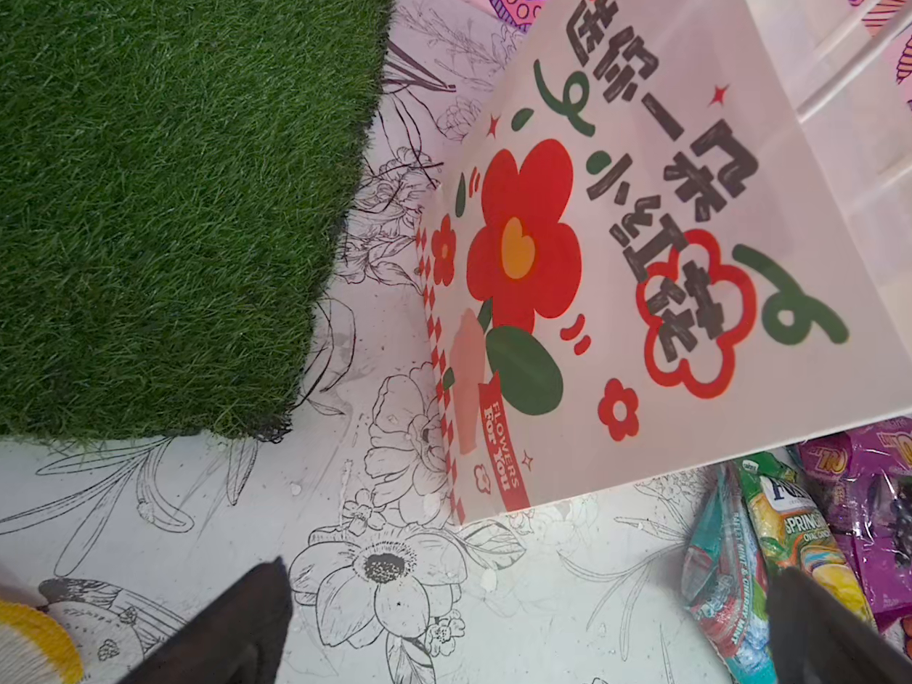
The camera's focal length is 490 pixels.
Which side of the teal packet @ (724, 608) do I nudge, left or right, so it ends up farther from the middle of the image?
=> left
From the middle of the image, which direction, left or right, should a sideways sweep go so that it reaches the border having never met the teal packet @ (724, 608)?
=> left
